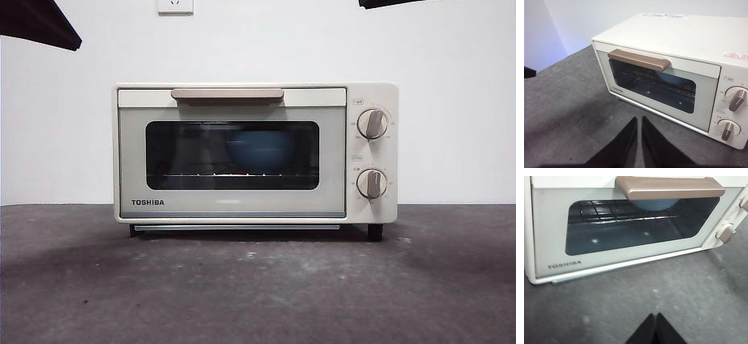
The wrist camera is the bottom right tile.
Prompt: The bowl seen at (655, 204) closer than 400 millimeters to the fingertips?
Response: Yep

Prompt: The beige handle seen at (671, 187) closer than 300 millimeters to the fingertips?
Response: Yep

